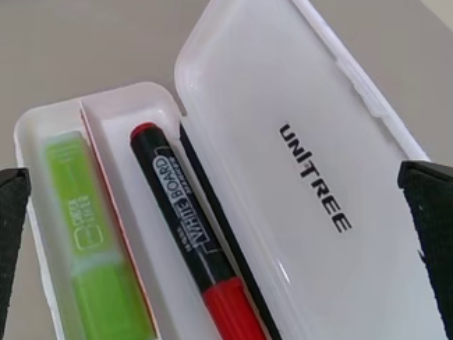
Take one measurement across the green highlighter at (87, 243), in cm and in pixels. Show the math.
Real size ≈ 2.4 cm
Endpoints: (64, 251), (115, 234)
Size in the image = sqrt((115 - 64)^2 + (251 - 234)^2) = 54 px
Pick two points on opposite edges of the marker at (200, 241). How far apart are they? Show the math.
Real size ≈ 1.7 cm
Endpoints: (180, 252), (214, 235)
Size in the image = sqrt((214 - 180)^2 + (252 - 235)^2) = 38 px
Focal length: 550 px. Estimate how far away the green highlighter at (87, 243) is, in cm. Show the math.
Distance = focal length * real size / size in the image = 550 * 2.4 / 54 = 24.4 cm
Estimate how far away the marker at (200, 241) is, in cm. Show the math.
Distance = focal length * real size / size in the image = 550 * 1.7 / 38 = 24.6 cm
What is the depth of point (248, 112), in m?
0.263
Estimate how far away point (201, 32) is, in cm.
28.9
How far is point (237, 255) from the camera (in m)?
0.247
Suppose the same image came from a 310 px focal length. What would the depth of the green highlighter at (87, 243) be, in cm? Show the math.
Distance = focal length * real size / size in the image = 310 * 2.4 / 54 = 13.8 cm
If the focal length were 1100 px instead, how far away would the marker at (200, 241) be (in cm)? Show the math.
Distance = focal length * real size / size in the image = 1100 * 1.7 / 38 = 49.2 cm
